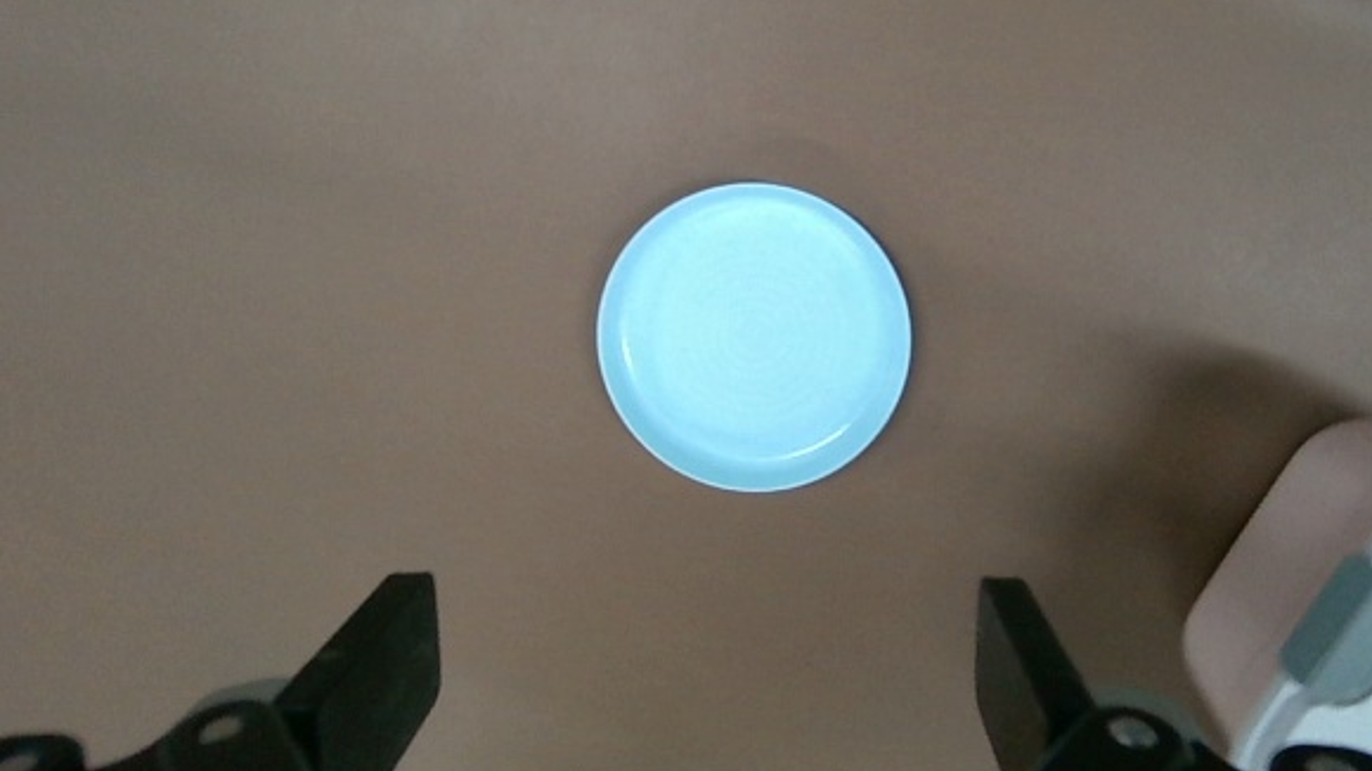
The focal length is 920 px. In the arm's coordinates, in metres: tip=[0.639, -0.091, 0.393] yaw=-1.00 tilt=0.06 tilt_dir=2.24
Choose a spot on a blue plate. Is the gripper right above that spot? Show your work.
Blue plate: at (753, 334)
Going straight down, the gripper lands at: (785, 324)
Error right in the image: about -0.020 m
Error up in the image: about -0.006 m
Image right, in the arm's axes = (cos(yaw), sin(yaw)) = (cos(-1.00), sin(-1.00)) = (0.540, -0.841)
Image up, in the arm's axes = (-sin(yaw), cos(yaw)) = (0.841, 0.540)
Move = error right * image right + error up * image up = -0.020 * (0.540, -0.841) + (-0.006) * (0.841, 0.540) = (-0.016, 0.014) m
New position = tip + move = (0.639, -0.091) + (-0.016, 0.014) = (0.623, -0.077) m
Distance to move = sqrt((-0.016)^2 + 0.014^2) = 0.021 m
Lined up (within 0.02 m)? 0.021 >= 0.02, so no
